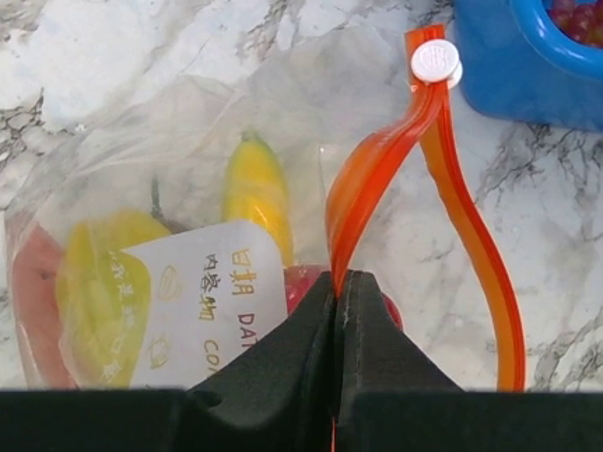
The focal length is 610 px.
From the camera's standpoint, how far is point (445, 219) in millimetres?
403

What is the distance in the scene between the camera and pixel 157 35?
0.388 meters

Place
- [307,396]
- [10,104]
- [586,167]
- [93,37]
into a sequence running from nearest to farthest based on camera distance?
[307,396], [10,104], [93,37], [586,167]

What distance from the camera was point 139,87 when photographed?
0.376 metres

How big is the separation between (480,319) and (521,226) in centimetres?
7.7

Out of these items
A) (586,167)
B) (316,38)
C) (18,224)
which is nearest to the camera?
(18,224)

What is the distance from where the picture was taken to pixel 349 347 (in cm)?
9.6

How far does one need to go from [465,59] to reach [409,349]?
1.218 ft

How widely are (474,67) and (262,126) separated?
156 millimetres

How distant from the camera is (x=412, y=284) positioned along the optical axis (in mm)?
385

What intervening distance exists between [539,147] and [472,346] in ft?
0.536

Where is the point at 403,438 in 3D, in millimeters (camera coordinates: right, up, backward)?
(6, -11, -33)

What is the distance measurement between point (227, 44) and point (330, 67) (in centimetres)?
7.0

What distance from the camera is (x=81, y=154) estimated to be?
0.346m

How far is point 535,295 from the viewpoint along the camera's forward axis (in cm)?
40.4

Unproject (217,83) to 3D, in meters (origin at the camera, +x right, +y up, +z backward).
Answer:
(-0.052, 0.090, -0.389)

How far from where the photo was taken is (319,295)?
0.410 ft

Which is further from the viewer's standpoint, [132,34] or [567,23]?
[567,23]

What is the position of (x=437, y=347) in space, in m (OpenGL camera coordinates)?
(0.086, -0.077, -0.377)

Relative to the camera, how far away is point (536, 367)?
1.277 ft

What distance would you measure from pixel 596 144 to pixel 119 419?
49.0 cm

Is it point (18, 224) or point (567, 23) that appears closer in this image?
point (18, 224)
